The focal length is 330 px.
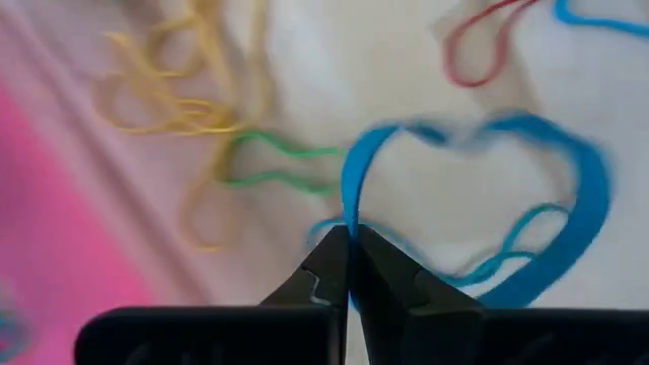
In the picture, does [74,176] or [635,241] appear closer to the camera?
[635,241]

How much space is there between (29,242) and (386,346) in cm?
23.6

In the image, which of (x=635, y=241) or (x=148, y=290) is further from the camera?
(x=148, y=290)

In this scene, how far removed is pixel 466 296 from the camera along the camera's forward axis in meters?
0.064

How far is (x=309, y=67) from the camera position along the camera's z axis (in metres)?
0.172

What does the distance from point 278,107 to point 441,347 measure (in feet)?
0.497

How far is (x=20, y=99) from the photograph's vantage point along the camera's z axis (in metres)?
0.190

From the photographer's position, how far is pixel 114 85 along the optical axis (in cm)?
18.4

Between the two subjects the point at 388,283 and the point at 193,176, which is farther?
the point at 193,176

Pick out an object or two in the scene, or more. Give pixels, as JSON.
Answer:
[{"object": "blue band", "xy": [477, 203]}]

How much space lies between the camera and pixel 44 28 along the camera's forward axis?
183mm

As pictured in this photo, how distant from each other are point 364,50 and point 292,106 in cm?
4.7

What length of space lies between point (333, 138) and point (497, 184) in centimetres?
8.9

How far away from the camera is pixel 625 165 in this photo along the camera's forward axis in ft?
0.535

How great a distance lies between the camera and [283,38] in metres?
0.171

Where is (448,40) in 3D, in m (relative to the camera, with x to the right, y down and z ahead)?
(0.061, -0.073, 0.164)

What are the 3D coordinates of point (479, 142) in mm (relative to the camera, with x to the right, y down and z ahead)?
(79, -22, 169)

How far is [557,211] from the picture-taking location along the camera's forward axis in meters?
0.169
